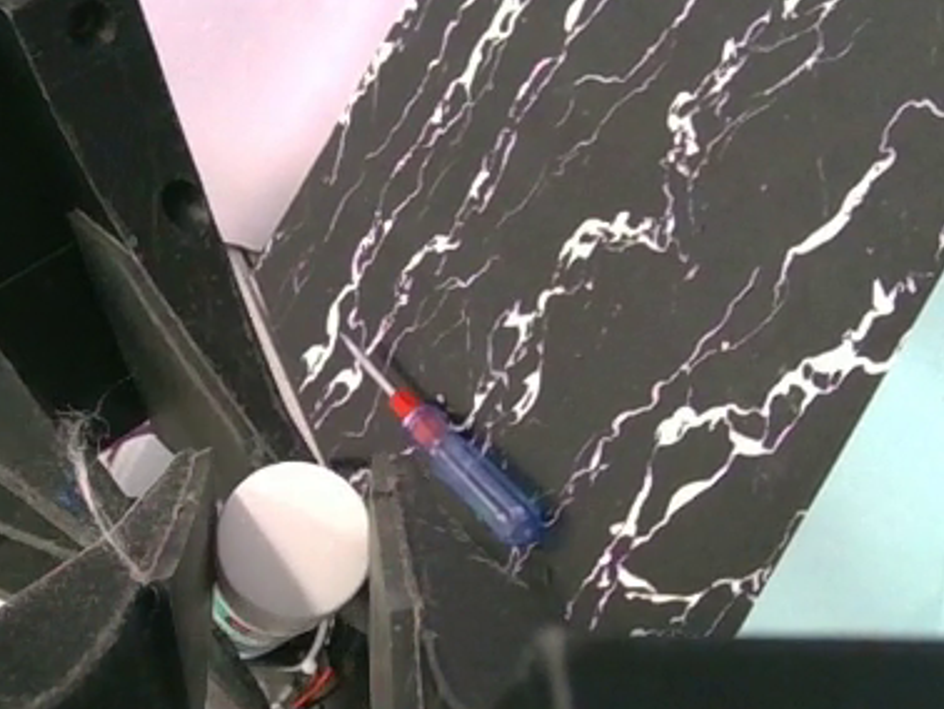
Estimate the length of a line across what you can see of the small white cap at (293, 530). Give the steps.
True size ~ 2.1 cm
Edge pixels: (293, 463), (293, 632)
Size in pixels = 632 - 463 = 169 px
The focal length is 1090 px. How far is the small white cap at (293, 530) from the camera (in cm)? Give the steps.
Depth = focal length * true size / size in pixels = 1090 * 2.1 / 169 = 13.5 cm
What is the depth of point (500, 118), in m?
0.571
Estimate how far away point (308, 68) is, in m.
0.724
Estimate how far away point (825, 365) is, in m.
0.386
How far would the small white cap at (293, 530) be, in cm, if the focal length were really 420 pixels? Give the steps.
Depth = focal length * true size / size in pixels = 420 * 2.1 / 169 = 5.2 cm
